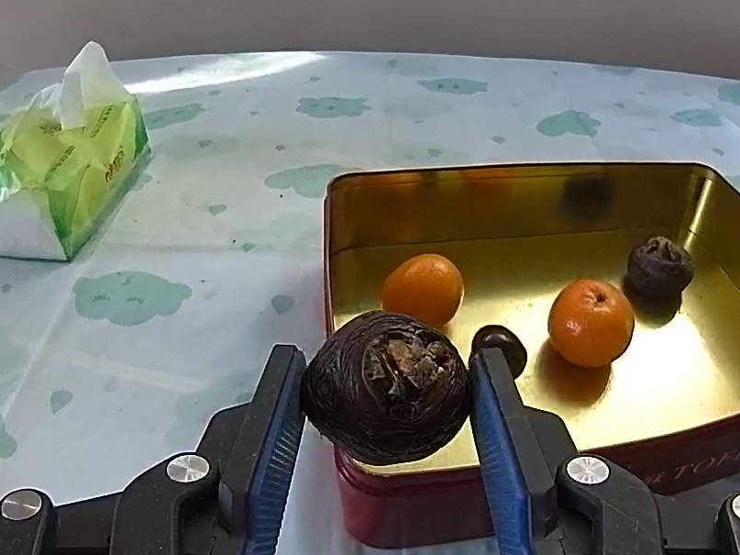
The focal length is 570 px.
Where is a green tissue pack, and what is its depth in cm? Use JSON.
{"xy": [33, 195], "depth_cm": 28.0}
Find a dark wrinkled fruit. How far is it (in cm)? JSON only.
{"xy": [384, 386], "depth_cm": 10.7}
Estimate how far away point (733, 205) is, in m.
0.284
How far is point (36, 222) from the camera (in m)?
0.287
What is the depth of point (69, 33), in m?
0.717
